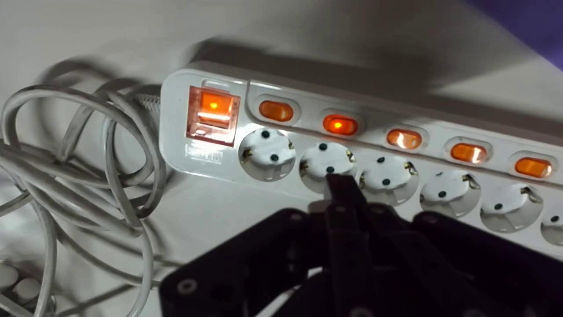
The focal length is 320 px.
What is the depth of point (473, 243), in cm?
10.6
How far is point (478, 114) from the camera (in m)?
0.230
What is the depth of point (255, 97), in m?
0.203
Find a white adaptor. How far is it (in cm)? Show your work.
Position in the image: (266, 151)
Opposite edges: (239, 154), (295, 154)
Apparent size = 295 - 239 = 56 px
Physical size ≈ 3.9 cm
Distance from the camera = focal length × physical size / apparent size = 320 × 3.9 / 56 = 22.3 cm
